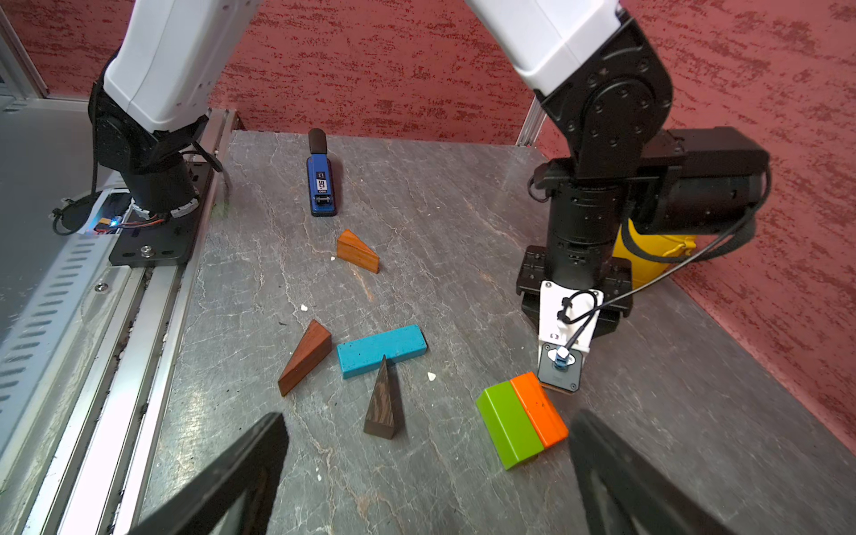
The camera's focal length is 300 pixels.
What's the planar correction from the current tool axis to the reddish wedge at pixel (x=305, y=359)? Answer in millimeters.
left by 109 / down by 109
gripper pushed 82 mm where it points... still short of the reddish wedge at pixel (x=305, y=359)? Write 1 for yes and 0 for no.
1
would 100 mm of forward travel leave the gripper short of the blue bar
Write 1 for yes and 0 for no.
1
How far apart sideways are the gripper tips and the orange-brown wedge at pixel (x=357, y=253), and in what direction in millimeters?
left by 87
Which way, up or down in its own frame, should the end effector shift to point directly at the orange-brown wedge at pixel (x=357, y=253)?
down
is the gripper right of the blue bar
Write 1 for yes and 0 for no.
1
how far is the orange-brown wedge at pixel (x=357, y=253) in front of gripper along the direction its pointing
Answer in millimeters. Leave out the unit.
286
